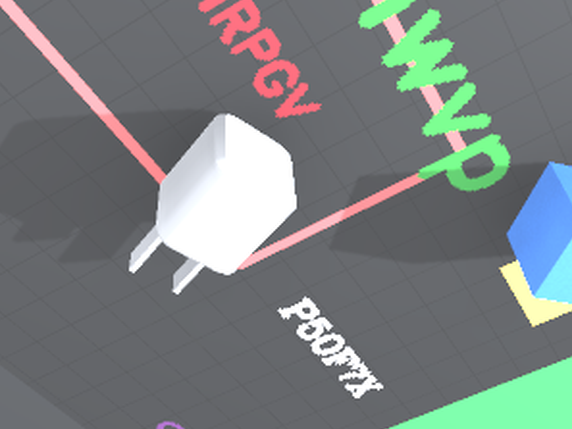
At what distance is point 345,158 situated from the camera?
19.7cm

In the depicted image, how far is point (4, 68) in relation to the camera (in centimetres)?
17.7

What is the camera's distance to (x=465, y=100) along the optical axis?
0.189 m

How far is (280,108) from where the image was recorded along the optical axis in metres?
0.187

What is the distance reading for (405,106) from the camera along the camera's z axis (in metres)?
0.189

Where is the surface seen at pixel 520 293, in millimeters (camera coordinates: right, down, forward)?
(68, 23, 231)

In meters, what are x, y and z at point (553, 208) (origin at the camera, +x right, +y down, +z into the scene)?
(0.066, -0.001, 0.195)

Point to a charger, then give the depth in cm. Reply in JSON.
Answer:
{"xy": [220, 201], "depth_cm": 17.2}

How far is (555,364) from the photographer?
0.252 meters

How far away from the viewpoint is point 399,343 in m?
0.241

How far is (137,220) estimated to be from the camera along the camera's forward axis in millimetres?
205
